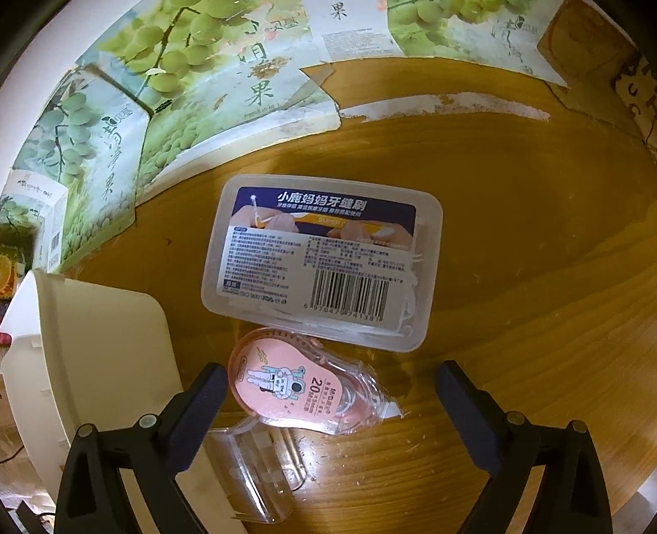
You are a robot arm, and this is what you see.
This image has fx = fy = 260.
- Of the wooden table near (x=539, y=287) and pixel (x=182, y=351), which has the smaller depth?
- The wooden table near (x=539, y=287).
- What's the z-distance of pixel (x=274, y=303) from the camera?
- ~8.9 centimeters.
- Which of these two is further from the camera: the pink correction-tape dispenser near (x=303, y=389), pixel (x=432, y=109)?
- Pixel (x=432, y=109).
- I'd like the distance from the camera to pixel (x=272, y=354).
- ~10.1 centimeters.
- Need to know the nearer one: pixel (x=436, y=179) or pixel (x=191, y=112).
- Pixel (x=436, y=179).
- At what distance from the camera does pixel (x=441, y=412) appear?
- ~10.4 centimeters.
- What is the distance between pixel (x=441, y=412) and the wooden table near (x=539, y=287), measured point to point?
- ~8.3 centimeters.
